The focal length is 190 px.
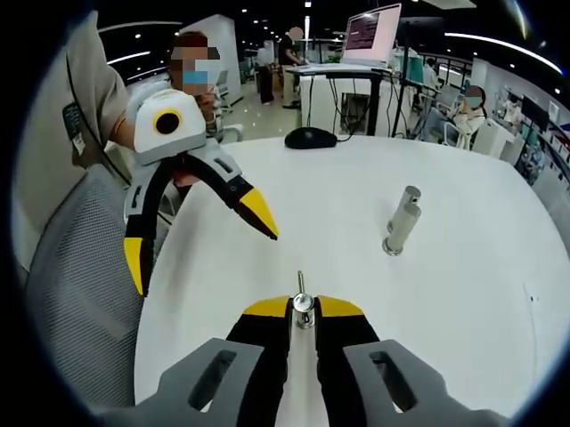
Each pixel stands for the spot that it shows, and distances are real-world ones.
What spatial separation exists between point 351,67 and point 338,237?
1.516 feet

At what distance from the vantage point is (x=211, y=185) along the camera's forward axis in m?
0.178

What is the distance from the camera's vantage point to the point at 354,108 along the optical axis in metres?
2.144

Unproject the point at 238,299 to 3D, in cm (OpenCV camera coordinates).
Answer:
(-5.9, 8.5, 17.2)

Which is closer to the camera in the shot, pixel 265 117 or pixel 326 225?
pixel 326 225

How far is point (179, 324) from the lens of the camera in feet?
0.484

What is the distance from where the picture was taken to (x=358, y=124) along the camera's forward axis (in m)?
2.224

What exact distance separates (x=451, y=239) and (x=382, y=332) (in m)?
0.171

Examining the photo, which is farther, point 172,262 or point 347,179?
point 347,179

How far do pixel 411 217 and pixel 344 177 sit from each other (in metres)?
0.162

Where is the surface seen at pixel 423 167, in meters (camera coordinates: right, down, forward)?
(0.267, -0.101, 0.322)

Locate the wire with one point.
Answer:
[299, 282]

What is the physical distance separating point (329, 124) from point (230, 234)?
6.419ft

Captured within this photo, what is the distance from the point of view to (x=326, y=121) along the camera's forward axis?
183.1 cm

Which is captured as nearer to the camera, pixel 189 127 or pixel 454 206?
pixel 189 127

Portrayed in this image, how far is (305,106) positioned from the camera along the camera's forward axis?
1837 mm

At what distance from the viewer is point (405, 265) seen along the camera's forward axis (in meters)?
0.185

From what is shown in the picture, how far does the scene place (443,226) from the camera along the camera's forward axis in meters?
0.216
